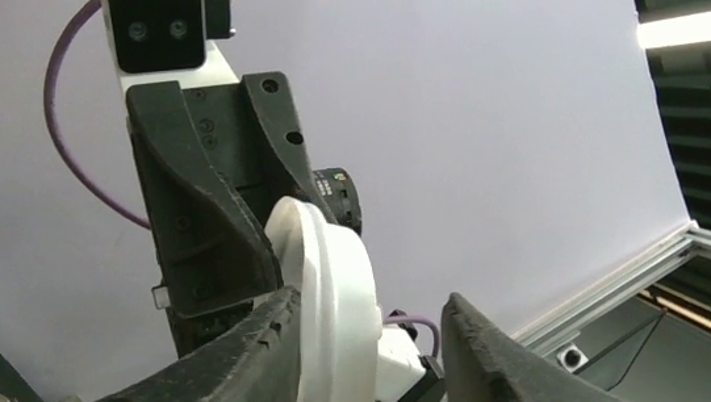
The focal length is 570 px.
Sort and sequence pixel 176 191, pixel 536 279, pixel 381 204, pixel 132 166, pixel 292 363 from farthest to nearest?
pixel 536 279 > pixel 381 204 > pixel 132 166 > pixel 176 191 > pixel 292 363

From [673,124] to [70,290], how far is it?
273.5 cm

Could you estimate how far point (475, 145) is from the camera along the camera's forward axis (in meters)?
0.798

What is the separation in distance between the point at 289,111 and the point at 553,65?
25.00 inches

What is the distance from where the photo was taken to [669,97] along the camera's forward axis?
8.577ft

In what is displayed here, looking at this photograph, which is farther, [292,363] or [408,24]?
[408,24]

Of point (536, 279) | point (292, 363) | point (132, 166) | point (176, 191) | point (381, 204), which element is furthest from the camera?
point (536, 279)

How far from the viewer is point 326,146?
758 millimetres

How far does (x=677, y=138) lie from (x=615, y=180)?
85.55 inches

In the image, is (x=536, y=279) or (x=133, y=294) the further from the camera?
(x=536, y=279)

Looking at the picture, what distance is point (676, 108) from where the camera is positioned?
8.507ft

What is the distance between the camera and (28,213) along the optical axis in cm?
70.9

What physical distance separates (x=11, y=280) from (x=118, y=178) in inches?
7.39

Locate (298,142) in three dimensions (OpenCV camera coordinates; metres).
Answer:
(-0.025, -0.025, 0.253)

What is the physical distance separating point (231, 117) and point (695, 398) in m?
3.220

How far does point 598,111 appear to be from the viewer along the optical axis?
2.703 ft

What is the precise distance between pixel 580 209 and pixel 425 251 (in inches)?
9.87

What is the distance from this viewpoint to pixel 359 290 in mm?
179

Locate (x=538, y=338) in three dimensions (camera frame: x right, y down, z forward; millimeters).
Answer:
(278, 209, 842)

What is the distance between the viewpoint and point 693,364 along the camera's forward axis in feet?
9.682

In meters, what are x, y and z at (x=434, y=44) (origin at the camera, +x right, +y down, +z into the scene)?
(0.105, -0.207, 0.761)

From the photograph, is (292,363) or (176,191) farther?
(176,191)

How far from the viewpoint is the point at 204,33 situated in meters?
0.277
